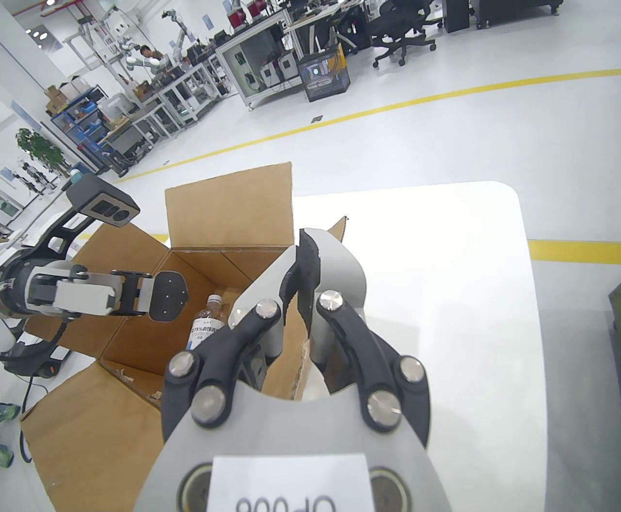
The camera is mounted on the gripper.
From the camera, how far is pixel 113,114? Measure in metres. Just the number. 4.040
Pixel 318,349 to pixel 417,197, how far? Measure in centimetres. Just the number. 50.1
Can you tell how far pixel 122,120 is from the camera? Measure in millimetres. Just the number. 4113
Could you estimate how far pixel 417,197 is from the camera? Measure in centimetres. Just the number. 50.3
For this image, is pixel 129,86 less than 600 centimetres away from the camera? Yes.
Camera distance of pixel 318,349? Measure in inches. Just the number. 3.5
